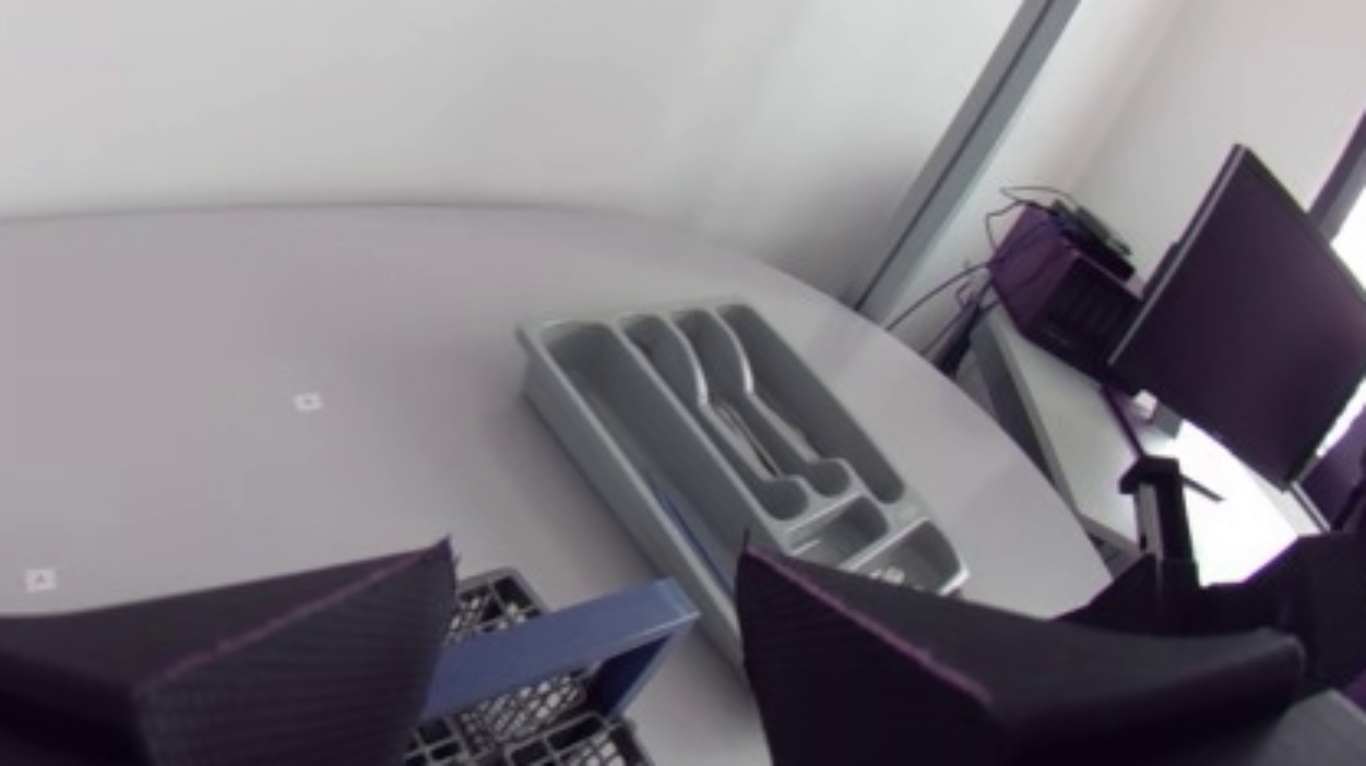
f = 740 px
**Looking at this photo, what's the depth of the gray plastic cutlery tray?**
Around 0.563 metres

